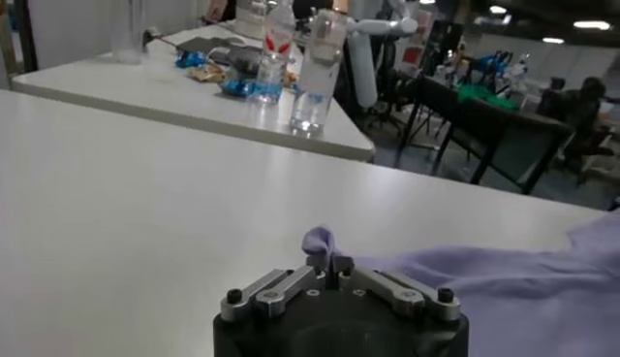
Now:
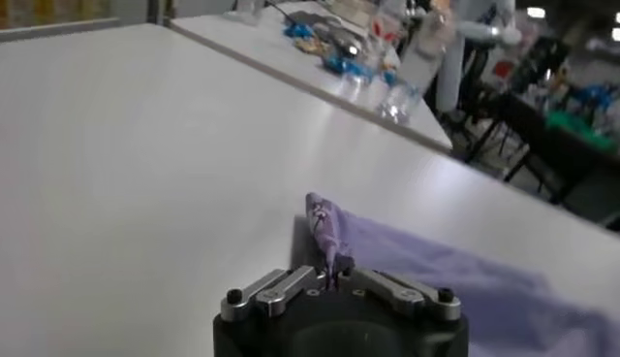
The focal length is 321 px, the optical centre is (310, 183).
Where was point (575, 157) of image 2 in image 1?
[490, 123]
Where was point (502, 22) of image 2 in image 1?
[398, 14]
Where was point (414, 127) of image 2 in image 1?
[328, 138]
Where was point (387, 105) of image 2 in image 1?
[295, 121]
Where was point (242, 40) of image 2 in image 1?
[120, 83]
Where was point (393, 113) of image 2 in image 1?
[306, 128]
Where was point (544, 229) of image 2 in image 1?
[478, 216]
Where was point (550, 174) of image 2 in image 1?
[474, 141]
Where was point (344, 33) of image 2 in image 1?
[247, 52]
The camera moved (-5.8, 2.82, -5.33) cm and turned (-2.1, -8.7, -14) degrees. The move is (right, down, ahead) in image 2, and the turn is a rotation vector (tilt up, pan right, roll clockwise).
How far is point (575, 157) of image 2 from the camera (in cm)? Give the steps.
Match in image 1: (490, 123)
Lens distortion: small
Corrected for the turn = (490, 123) rotated by (2.1, 8.7, 14) degrees = (574, 161)
Parallax in y = 161 - 157 = 4 px, too small to triangulate
Depth by eye ≈ 196.8 cm
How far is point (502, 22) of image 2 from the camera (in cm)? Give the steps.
Match in image 1: (398, 14)
Lens distortion: small
Corrected for the turn = (398, 14) rotated by (2.1, 8.7, 14) degrees = (499, 22)
Parallax in x = 499 - 502 = -3 px, too small to triangulate
Depth by eye ≈ 171.5 cm
